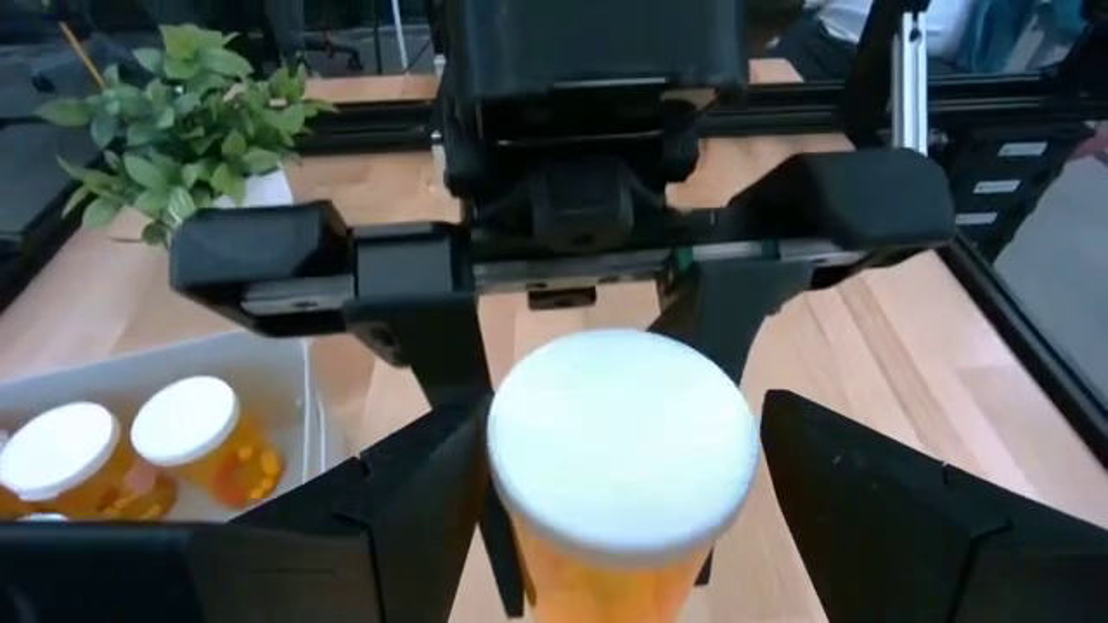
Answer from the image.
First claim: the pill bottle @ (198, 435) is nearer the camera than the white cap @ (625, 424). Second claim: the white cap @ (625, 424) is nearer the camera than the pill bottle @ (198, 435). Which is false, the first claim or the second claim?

the first claim

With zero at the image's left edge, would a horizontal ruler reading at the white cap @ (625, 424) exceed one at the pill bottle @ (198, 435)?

yes

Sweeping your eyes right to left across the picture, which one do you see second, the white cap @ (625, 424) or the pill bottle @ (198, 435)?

the pill bottle

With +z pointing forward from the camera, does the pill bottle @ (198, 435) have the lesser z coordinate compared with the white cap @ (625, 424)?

no

